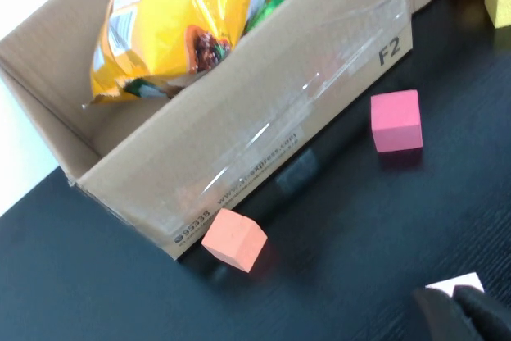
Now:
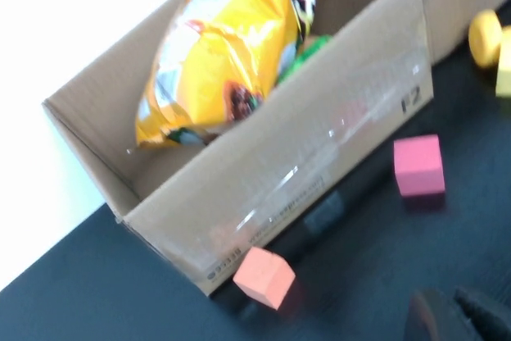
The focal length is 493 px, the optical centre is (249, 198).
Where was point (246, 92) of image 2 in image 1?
[211, 39]
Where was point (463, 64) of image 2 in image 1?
[444, 11]
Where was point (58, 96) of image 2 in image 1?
[4, 44]
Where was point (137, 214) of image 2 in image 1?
[92, 176]
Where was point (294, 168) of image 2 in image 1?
[265, 124]
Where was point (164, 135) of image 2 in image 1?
[120, 88]
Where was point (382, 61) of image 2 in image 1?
[359, 6]
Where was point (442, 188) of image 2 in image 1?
[420, 145]
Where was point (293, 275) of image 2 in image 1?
[265, 237]
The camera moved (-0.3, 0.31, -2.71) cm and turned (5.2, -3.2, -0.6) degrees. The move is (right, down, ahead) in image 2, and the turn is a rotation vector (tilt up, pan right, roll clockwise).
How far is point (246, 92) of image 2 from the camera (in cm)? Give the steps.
Same point in image 1: (211, 39)
Lens distortion: small
With the camera's turn undone = (211, 39) rotated by (-5.2, 3.2, 0.6) degrees = (241, 87)
Shift in x = 241 - 246 = -5 px, too small to triangulate
Estimated depth: about 35.4 cm
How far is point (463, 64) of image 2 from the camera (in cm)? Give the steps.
Same point in image 1: (444, 11)
Lens distortion: small
With the camera's turn undone = (444, 11) rotated by (-5.2, 3.2, 0.6) degrees = (472, 59)
Shift in x = 472 - 463 = 9 px, too small to triangulate
Estimated depth: about 52.9 cm
